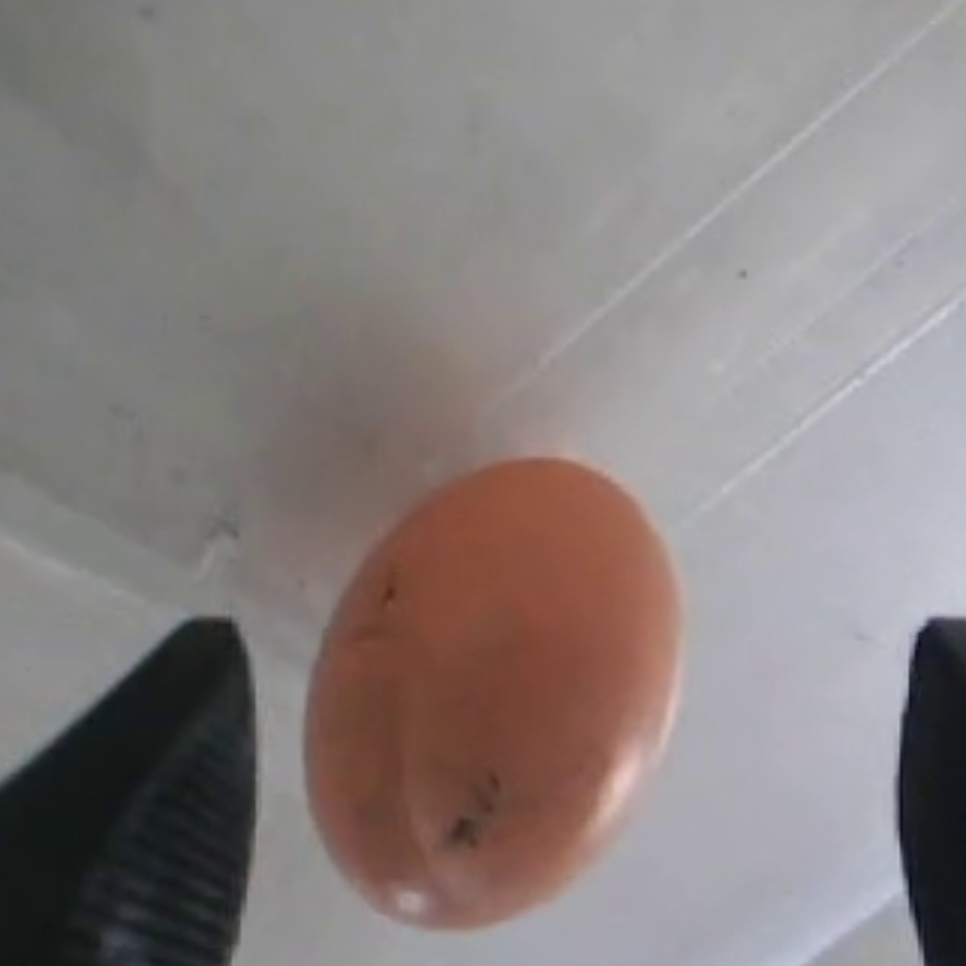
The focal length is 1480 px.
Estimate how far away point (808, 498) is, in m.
0.218
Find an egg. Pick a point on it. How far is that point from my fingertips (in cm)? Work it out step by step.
Where the fingertips would meet: at (596, 723), depth ≈ 12.0 cm
Egg: at (501, 690), depth ≈ 16.0 cm
Forward = object depth - fingertip depth = 16.0 - 12.0 = 4.0 cm
Right of the fingertips ≈ -1.0 cm
Down from the fingertips ≈ 0.7 cm
Distance = √(forward² + right² + down²) = √(4.0² + (-1.0)² + 0.7²) = 4.2 cm
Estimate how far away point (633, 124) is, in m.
0.171
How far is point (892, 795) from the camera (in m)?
0.271
